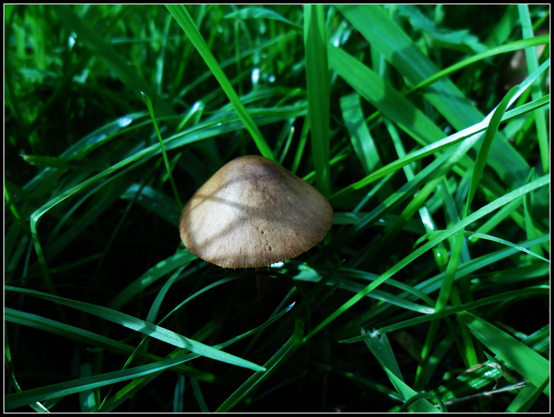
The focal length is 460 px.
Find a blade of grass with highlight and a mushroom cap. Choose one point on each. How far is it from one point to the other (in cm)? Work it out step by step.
Blade of grass with highlight: pixel (458, 236), depth ≈ 9.4 cm
Mushroom cap: pixel (254, 215), depth ≈ 9.6 cm
Gap in the image plane ≈ 4.2 cm
Depth gap = 9.6 - 9.4 = 0.2 cm
Straight-line distance = sqrt(gap in the image plane^2 + depth gap^2) = sqrt(4.2^2 + 0.2^2) = 4.2 cm
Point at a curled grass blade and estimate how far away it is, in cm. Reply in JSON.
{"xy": [429, 246], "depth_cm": 9.4}
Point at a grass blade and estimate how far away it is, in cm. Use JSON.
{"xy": [146, 329], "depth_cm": 9.1}
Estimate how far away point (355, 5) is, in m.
0.12
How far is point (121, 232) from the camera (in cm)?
13.4
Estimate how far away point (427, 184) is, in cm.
10.5
